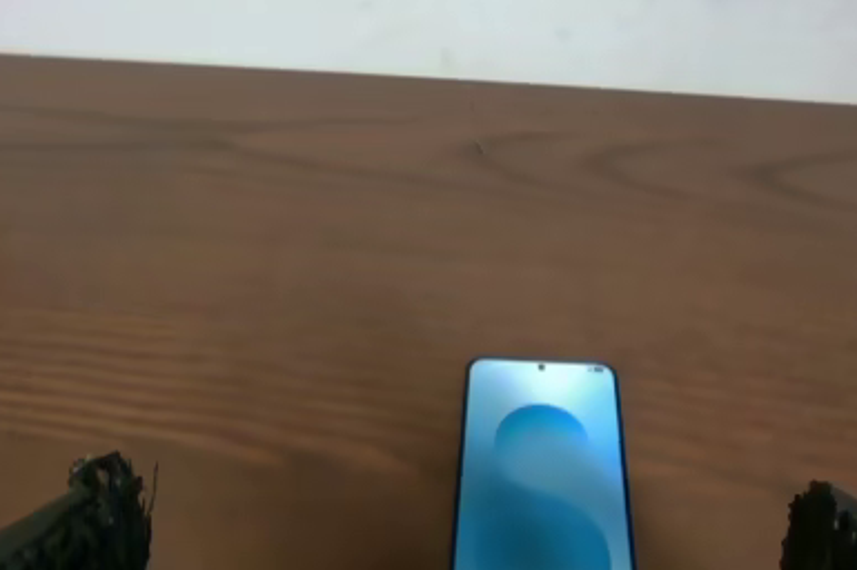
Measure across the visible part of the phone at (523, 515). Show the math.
Physical size ≈ 7.3 cm
Opposite edges: (457, 515), (628, 515)
Size in the image = 628 - 457 = 171 px
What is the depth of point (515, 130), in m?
0.54
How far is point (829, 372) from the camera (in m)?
0.38
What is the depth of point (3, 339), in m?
0.38
